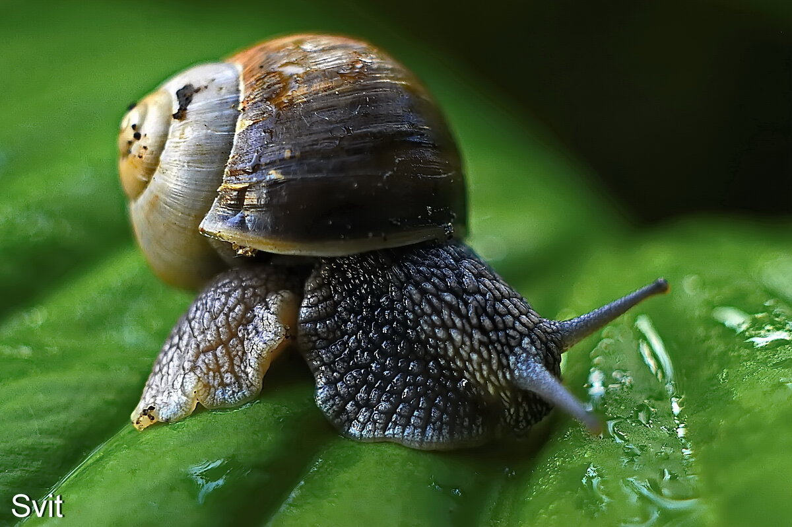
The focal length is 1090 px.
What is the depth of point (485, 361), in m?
0.101
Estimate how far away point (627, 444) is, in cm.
9.3
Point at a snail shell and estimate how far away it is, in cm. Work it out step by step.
Position in the image: (288, 158)
Edges: (121, 175), (454, 144)
Span in the image = sqrt((454 - 121)^2 + (175 - 144)^2) = 334 px
Physical span: about 3.2 cm
Depth = focal length * physical span / span in the image = 1090 * 3.2 / 334 = 10.4 cm
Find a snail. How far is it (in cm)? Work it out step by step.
Position in the image: (332, 252)
Edges: (154, 94), (597, 426)
Span in the image = sqrt((597 - 154)^2 + (426 - 94)^2) = 554 px
Physical span: about 5.3 cm
Depth = focal length * physical span / span in the image = 1090 * 5.3 / 554 = 10.4 cm
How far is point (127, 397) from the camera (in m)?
0.106
